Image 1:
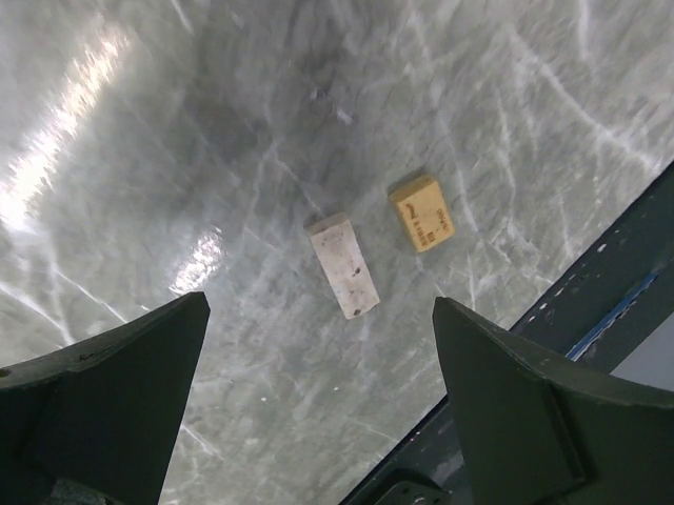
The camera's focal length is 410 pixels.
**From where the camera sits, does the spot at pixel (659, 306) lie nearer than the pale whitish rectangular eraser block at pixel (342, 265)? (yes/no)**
No.

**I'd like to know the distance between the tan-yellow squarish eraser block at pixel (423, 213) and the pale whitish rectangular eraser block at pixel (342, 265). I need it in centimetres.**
4.6 cm.

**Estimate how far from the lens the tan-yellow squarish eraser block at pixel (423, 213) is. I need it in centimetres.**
19.8 cm.

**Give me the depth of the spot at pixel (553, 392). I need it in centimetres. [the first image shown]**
6.9 cm.

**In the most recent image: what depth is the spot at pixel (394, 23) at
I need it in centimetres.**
16.7 cm.

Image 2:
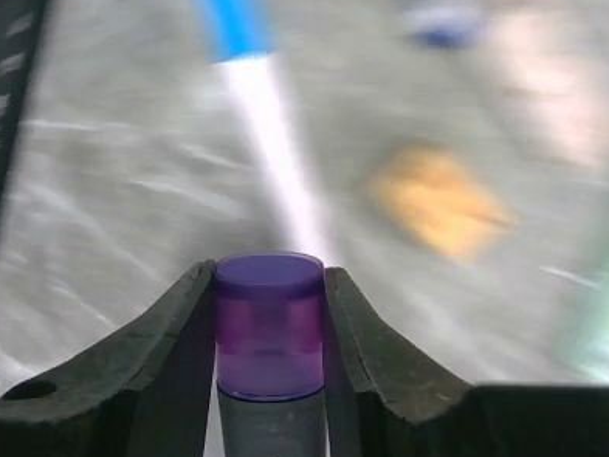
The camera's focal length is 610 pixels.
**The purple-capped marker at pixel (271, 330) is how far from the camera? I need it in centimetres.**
13.2 cm.

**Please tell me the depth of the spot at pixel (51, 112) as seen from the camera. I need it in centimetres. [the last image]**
17.5 cm.

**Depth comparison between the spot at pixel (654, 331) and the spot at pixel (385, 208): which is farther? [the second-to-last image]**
The spot at pixel (654, 331).

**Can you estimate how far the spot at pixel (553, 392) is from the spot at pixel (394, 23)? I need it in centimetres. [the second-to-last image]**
15.4 cm.

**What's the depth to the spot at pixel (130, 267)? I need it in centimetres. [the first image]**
18.1 cm.

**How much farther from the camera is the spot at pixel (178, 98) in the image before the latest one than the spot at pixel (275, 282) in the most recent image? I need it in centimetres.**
2.6 cm.

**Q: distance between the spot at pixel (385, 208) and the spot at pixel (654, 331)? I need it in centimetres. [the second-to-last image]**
27.1 cm.

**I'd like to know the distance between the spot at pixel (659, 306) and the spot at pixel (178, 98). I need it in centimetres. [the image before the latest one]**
35.5 cm.

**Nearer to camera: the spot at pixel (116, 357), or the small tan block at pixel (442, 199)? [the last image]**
The spot at pixel (116, 357).

